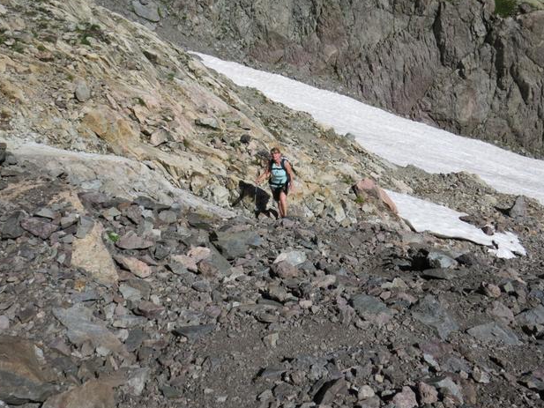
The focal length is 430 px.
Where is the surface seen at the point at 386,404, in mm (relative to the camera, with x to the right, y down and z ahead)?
(1401, 2459, 5311)

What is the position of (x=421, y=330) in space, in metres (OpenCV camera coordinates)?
(2.47, 2.09, 7.15)

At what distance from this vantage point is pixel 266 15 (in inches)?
2019

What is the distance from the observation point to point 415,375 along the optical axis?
594cm

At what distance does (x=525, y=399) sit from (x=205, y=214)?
7.18 metres

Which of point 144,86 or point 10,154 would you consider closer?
point 10,154

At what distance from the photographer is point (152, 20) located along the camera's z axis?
4342cm

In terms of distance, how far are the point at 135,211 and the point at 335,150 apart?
1526cm

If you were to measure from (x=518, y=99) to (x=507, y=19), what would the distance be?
364 inches

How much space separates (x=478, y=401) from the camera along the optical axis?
565 cm

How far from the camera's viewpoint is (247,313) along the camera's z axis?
7.09 m

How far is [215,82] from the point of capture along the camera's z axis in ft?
70.2

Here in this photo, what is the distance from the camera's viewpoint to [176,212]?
9681 millimetres

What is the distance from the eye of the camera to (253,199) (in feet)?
41.4

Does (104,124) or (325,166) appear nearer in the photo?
(104,124)

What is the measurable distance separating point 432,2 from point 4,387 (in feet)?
192

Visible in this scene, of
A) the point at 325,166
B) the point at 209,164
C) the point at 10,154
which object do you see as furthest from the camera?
the point at 325,166

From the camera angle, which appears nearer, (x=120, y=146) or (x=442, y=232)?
(x=120, y=146)

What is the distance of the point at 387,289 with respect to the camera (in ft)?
28.1

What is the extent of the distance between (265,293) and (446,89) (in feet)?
161

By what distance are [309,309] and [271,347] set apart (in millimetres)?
1235

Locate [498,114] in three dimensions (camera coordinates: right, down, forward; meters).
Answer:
(25.39, -10.08, 48.65)

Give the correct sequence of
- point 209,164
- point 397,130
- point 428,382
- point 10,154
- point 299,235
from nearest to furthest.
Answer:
point 428,382
point 10,154
point 299,235
point 209,164
point 397,130
